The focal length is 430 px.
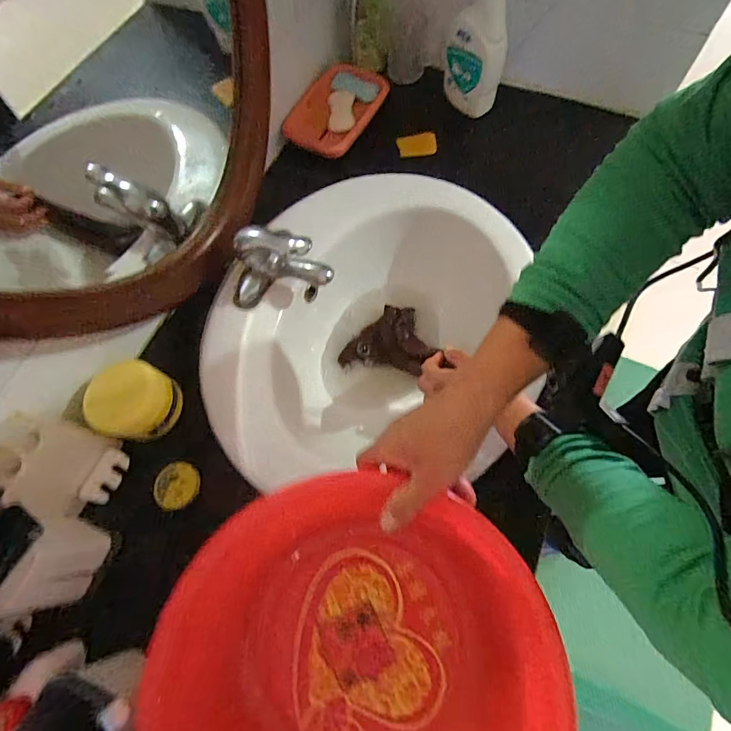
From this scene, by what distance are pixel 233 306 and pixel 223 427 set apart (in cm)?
15.9

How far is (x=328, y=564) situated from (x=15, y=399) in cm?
37.6

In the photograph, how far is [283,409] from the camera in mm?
602

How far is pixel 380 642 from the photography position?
0.414 metres

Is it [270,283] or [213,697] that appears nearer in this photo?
[213,697]

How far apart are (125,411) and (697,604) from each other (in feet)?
1.659

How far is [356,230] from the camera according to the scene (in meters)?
0.621

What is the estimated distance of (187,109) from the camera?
29.97 inches

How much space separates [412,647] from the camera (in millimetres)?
411

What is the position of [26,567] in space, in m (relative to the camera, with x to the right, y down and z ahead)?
(-0.309, 0.180, 0.443)

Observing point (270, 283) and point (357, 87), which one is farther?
point (357, 87)

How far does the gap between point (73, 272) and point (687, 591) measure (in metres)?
0.947

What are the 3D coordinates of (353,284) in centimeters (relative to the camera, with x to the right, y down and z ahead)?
(-1.7, -13.2, 67.0)

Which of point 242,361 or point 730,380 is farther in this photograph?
point 242,361

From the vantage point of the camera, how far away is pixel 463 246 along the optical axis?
25.39 inches

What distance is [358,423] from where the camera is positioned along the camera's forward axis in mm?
635

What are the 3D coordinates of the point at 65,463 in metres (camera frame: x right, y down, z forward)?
(-0.327, 0.103, 0.513)

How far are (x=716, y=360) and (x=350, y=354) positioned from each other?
19.82 inches

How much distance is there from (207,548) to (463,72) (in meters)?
0.710

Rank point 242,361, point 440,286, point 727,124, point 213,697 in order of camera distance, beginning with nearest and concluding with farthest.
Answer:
1. point 727,124
2. point 213,697
3. point 242,361
4. point 440,286

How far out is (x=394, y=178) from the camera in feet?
2.065

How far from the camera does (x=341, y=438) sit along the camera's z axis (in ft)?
2.008

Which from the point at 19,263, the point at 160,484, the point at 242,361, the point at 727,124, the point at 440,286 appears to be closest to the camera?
the point at 727,124
